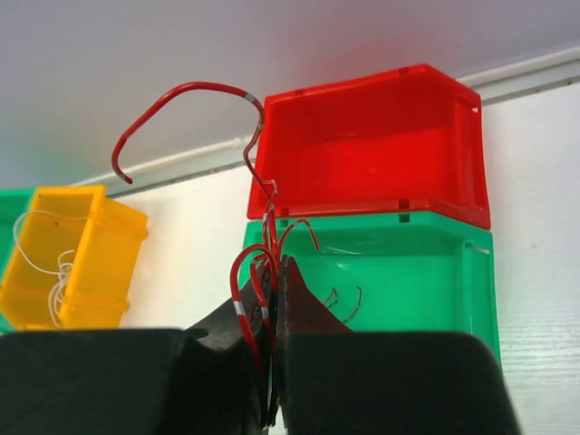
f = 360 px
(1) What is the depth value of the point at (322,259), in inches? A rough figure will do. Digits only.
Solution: 13
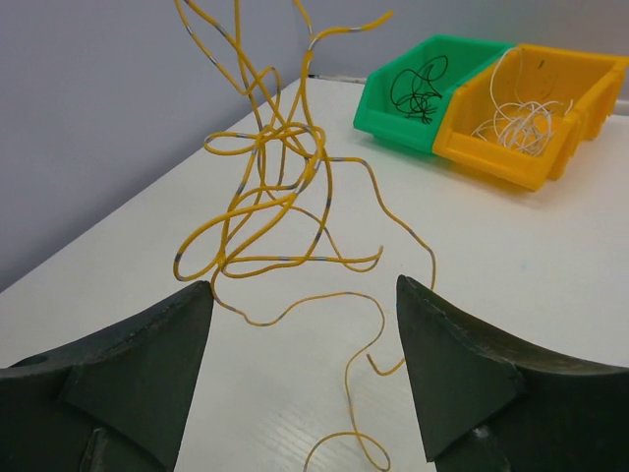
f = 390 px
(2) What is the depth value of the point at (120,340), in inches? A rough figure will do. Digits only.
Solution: 3
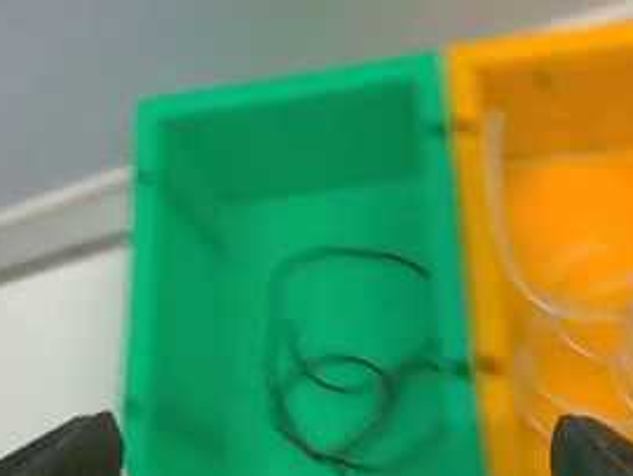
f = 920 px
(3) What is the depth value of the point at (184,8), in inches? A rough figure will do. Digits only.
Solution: 15
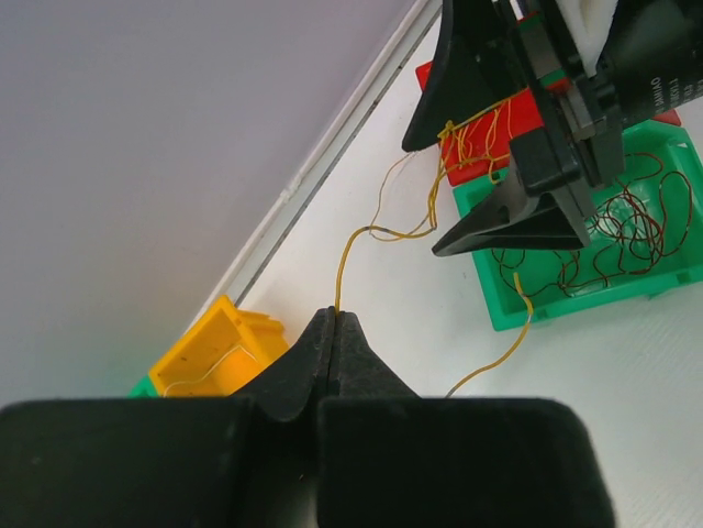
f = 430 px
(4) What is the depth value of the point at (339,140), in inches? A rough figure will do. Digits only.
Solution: 20
